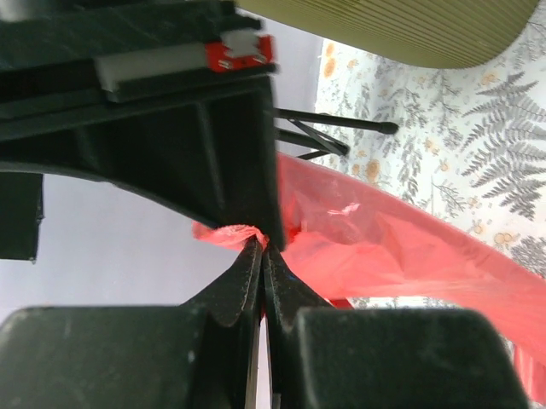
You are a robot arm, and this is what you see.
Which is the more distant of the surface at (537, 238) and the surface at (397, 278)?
The surface at (537, 238) is farther.

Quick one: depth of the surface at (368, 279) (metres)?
0.194 metres or so.

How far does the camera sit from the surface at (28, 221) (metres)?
About 0.344 metres from the camera.

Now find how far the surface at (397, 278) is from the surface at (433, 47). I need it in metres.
The distance is about 0.290 metres.

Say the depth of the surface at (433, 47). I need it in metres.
About 0.360 metres.

